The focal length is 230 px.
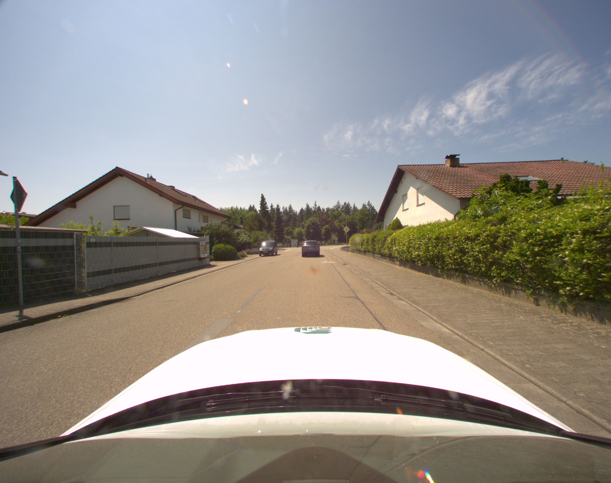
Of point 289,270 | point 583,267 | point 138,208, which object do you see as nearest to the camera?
point 583,267

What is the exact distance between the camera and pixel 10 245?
232 inches

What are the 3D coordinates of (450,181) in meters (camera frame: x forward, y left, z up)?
(14.94, -9.20, 3.81)

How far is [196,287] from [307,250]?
1380cm

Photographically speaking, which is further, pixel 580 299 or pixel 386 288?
pixel 386 288

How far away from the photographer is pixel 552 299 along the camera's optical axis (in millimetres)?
4409

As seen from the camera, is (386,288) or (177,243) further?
(177,243)

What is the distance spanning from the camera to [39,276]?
6.46 m

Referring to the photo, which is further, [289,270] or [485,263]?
[289,270]

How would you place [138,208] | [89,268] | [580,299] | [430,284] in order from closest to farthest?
[580,299], [430,284], [89,268], [138,208]

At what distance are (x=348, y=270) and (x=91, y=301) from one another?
378 inches

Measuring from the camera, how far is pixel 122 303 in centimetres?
625

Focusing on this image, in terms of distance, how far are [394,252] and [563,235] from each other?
27.5 ft

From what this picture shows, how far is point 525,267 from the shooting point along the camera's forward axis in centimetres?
488

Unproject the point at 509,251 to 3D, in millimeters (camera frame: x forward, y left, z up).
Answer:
(4917, -4303, -244)

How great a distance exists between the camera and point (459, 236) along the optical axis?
6735mm

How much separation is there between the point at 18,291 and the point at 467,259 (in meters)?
12.2

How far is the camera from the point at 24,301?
19.7 ft

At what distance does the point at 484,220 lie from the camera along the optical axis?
651 centimetres

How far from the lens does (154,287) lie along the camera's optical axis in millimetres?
8378

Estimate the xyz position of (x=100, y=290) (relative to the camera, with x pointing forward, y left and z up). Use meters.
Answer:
(7.92, 7.24, -1.72)

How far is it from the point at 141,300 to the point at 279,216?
66.9 meters

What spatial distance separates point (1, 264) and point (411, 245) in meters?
12.7
